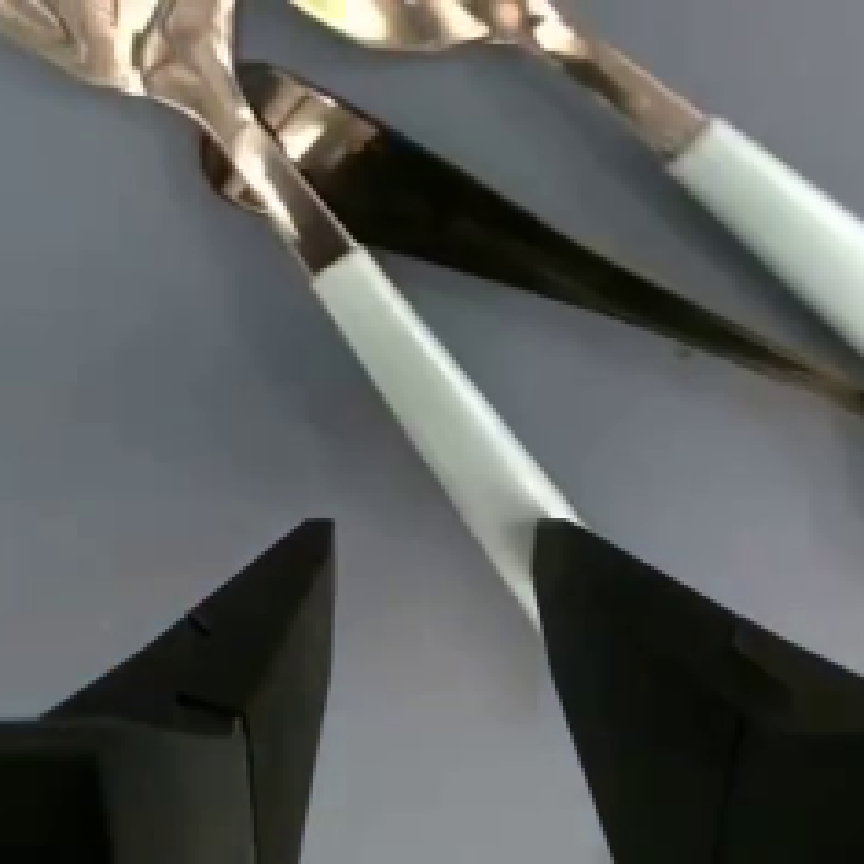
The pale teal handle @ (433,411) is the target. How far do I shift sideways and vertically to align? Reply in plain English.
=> Just 0.3 centimeters left and 1.9 centimeters up.
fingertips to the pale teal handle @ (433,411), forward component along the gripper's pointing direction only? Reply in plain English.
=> 1.0 centimeters.
